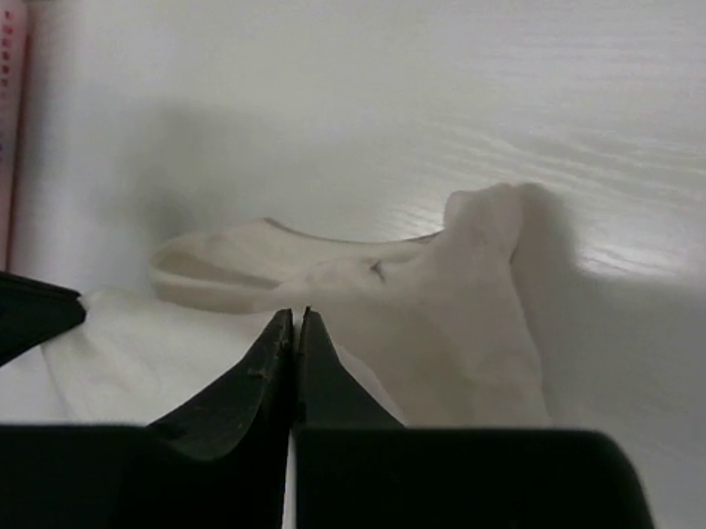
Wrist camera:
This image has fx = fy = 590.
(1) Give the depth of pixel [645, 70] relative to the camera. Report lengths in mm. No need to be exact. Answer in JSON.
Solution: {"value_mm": 185}
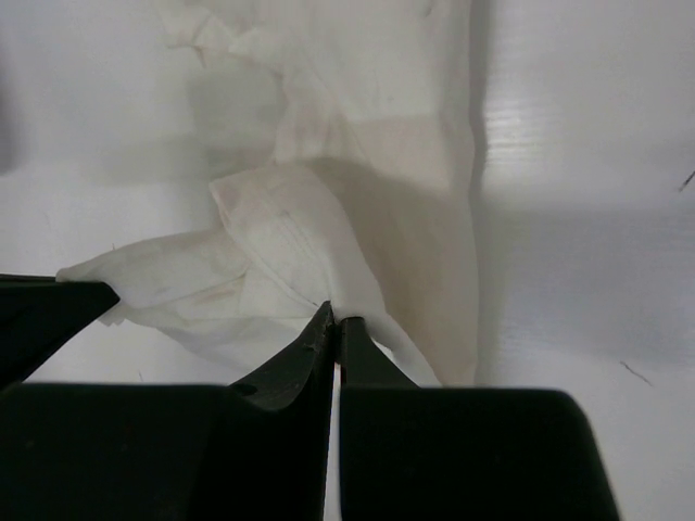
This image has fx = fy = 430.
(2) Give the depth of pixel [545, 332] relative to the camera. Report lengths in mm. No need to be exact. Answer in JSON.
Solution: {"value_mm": 226}
